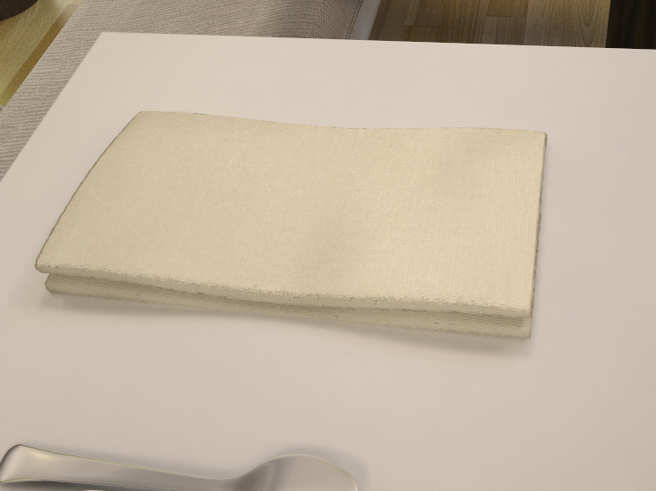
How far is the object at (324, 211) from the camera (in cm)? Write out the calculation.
Opposite edges: (56, 220), (537, 262)
Real size ≈ 28.5 cm
Size in pixels = √((537 − 56)² + (262 − 220)²) = 483 px
Focal length ≈ 790 px
Distance = focal length × real size / size in pixels = 790 × 28.5 / 483 = 46.6 cm
